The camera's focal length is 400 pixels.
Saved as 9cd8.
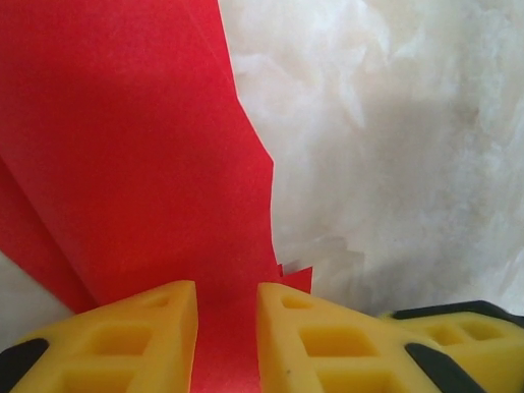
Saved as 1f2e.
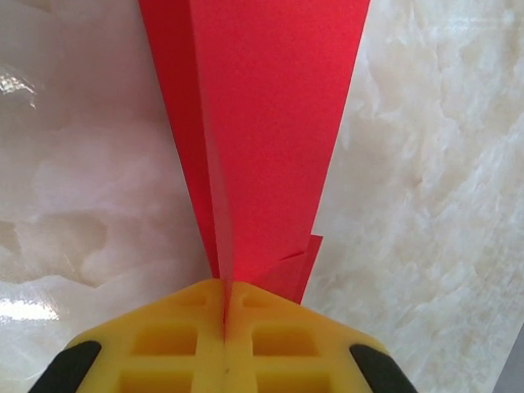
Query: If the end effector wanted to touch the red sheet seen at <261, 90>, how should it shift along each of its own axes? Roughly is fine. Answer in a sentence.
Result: It needs 13mm to the right, 25mm up and 84mm forward.
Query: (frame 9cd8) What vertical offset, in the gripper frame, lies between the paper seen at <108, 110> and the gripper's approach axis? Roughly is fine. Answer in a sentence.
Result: I'd say 46mm up.
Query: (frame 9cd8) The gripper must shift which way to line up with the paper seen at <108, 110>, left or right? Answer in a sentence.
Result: It's left for the paper seen at <108, 110>.
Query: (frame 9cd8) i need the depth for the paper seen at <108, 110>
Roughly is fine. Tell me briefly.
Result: About 76mm.
